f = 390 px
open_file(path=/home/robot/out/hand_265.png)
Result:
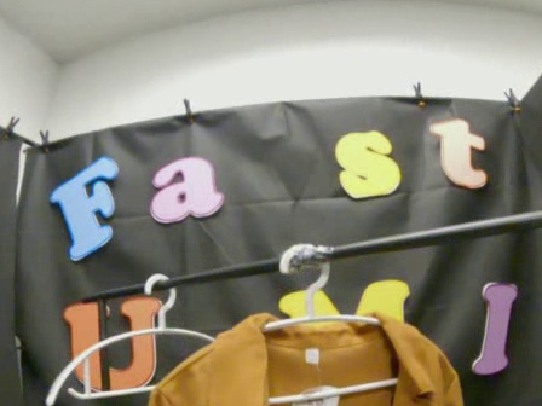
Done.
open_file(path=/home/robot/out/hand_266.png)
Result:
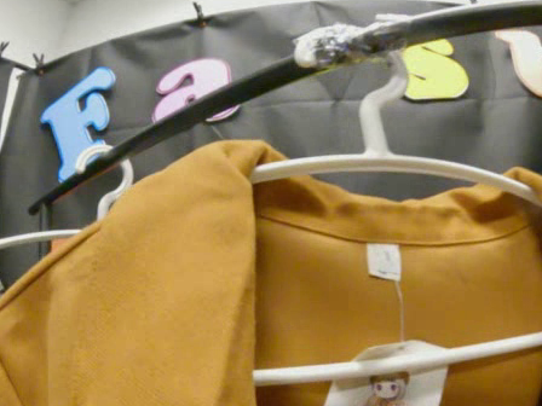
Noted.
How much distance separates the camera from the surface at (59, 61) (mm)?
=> 1025
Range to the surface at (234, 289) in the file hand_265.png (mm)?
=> 931
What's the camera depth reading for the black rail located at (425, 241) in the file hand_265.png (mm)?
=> 342
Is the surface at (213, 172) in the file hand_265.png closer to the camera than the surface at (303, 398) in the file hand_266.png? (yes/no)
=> no
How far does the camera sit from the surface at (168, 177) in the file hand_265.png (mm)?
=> 1123
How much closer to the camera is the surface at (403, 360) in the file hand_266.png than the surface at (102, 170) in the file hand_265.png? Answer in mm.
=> 1016
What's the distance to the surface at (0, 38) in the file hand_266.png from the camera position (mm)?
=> 1378
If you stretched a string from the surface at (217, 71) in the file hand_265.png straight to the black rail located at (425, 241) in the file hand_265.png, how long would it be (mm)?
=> 1654
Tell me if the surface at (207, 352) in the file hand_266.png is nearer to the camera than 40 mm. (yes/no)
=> no
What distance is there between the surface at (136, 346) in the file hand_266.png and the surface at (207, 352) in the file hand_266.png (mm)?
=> 21
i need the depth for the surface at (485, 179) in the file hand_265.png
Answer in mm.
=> 960
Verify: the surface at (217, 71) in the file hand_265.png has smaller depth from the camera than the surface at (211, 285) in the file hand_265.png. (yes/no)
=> no
